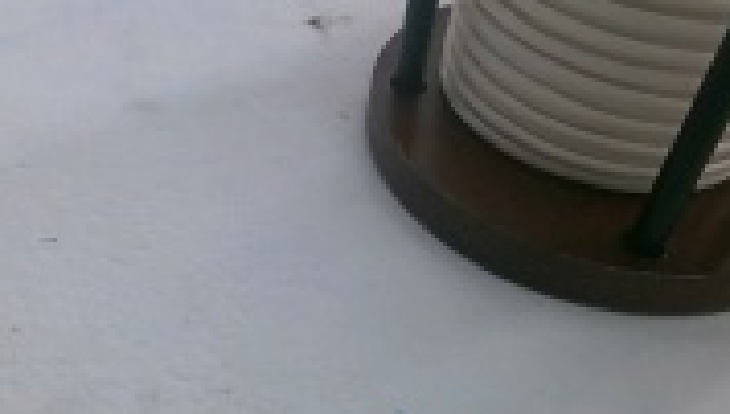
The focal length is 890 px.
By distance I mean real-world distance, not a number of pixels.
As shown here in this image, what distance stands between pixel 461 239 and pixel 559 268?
20 millimetres

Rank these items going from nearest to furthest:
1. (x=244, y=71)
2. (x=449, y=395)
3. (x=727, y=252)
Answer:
(x=449, y=395), (x=727, y=252), (x=244, y=71)

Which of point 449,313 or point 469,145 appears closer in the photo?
point 449,313

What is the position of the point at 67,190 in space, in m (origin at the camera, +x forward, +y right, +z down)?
(0.183, -0.063, -0.003)

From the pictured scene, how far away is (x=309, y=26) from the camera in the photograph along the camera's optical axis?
9.65 inches

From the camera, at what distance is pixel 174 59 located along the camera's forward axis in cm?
22.5

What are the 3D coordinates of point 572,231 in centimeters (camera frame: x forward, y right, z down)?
(17.5, 4.0, 0.5)

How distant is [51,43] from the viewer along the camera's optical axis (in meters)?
0.224

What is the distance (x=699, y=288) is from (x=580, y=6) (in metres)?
0.058

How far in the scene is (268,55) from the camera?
0.232 m

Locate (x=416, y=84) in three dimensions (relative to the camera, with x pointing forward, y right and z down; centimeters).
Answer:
(20.3, 1.1, -2.8)

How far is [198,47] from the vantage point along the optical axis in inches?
9.11

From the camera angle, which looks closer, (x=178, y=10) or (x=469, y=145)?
(x=469, y=145)

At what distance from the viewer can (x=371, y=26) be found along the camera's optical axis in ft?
0.817

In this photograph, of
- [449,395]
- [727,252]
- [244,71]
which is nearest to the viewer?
[449,395]

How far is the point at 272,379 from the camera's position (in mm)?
153

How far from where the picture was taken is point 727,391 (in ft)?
0.538

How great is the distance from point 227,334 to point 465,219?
0.052 m

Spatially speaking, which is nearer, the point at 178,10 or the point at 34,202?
the point at 34,202

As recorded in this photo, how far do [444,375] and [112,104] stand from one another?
0.340 ft

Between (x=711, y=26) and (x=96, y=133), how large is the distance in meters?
0.128

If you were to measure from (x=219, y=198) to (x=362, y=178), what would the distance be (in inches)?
1.27

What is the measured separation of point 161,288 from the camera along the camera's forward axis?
0.165 metres
